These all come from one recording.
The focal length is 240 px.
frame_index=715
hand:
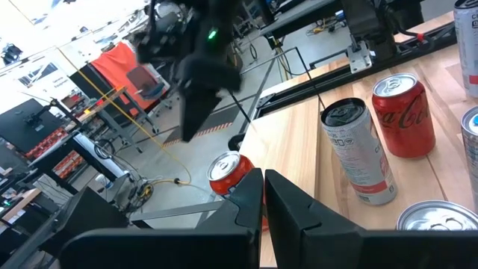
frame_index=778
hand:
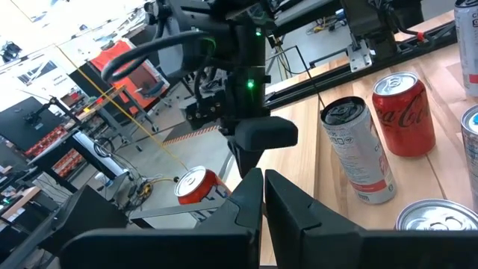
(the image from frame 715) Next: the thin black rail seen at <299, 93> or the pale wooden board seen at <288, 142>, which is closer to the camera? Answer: the pale wooden board
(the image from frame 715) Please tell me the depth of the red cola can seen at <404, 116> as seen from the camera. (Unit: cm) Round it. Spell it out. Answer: thirty-three centimetres
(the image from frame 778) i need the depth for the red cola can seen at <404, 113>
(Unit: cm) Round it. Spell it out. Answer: thirty-three centimetres
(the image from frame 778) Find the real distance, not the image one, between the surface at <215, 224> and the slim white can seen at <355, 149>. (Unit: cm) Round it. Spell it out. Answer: twenty-eight centimetres
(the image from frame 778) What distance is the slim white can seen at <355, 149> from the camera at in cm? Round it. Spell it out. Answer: thirty centimetres
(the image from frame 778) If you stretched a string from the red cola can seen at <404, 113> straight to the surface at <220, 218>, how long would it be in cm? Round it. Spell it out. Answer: thirty-five centimetres
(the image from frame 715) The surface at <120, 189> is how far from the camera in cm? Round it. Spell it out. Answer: three hundred twenty-three centimetres
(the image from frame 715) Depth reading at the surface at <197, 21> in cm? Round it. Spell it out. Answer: twenty-eight centimetres
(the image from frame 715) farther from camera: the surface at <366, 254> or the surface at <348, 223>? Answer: the surface at <348, 223>
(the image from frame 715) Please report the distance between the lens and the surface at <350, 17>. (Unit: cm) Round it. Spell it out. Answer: fifty-five centimetres
